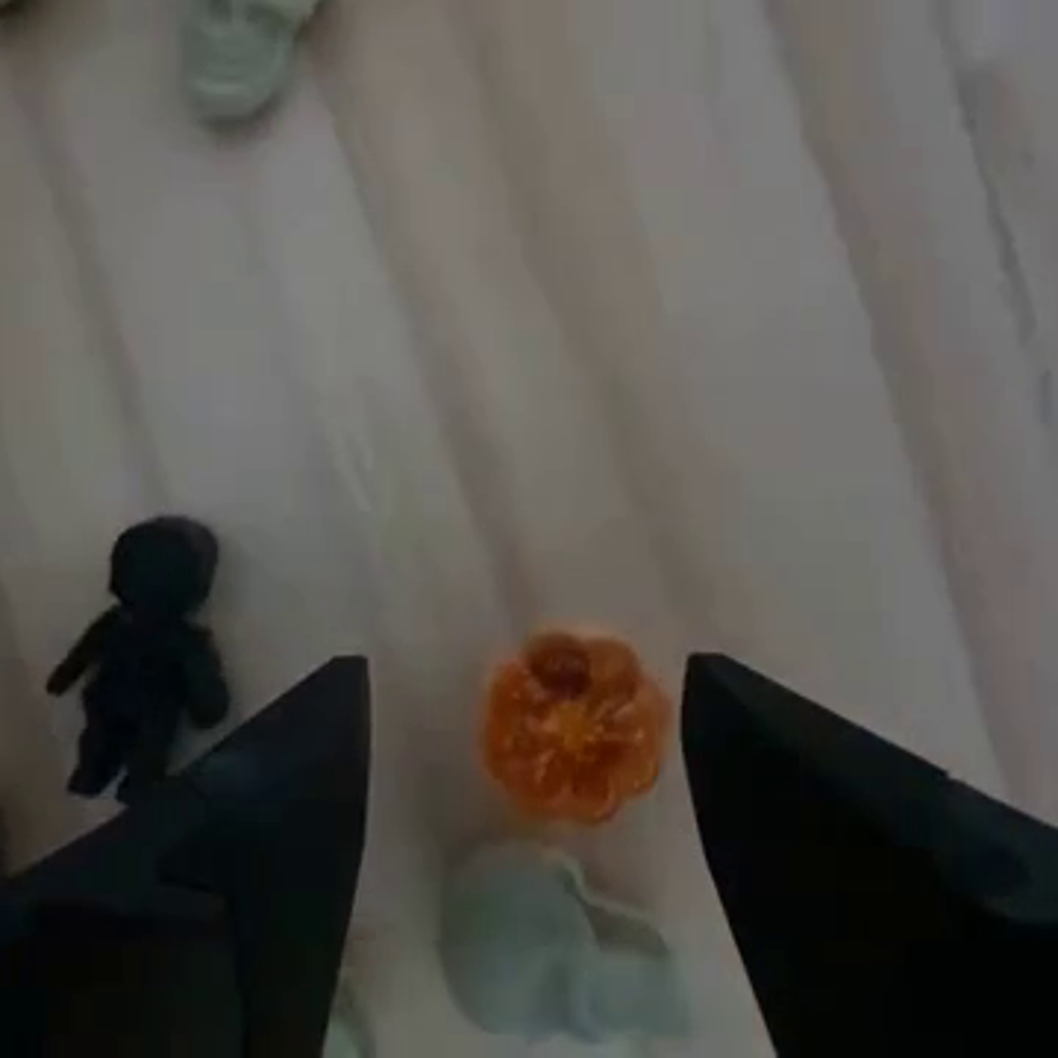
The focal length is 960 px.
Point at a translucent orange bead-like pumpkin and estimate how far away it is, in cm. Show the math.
Location: (577, 724)
Edge pixels: (568, 818), (585, 636)
Span in the image = √((585 - 568)² + (818 - 636)²) = 183 px
Real span ≈ 2.3 cm
Depth = focal length × real span / span in the image = 960 × 2.3 / 183 = 12.1 cm
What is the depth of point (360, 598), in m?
0.126
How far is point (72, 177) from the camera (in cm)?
12.4
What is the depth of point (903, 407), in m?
0.126
